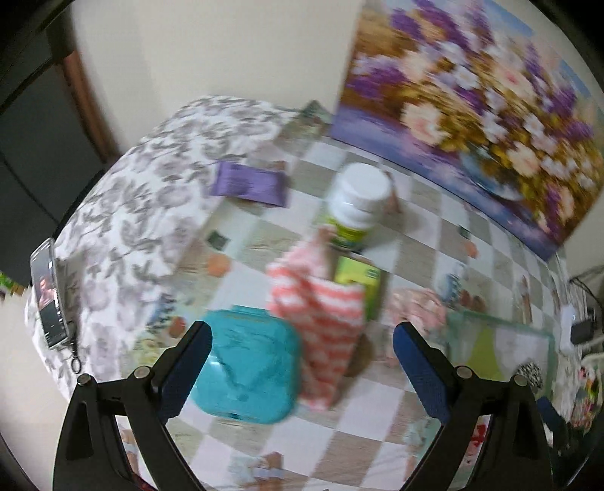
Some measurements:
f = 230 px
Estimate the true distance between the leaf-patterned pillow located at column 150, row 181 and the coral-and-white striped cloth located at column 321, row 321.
35.7 centimetres
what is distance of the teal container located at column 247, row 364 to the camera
14.5 centimetres
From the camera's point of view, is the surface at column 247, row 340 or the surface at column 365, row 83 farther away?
the surface at column 365, row 83
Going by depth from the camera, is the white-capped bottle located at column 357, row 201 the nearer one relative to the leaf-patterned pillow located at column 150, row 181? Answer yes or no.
yes
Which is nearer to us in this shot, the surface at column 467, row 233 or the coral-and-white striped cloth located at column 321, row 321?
the coral-and-white striped cloth located at column 321, row 321
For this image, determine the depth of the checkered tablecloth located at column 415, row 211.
32.8 centimetres
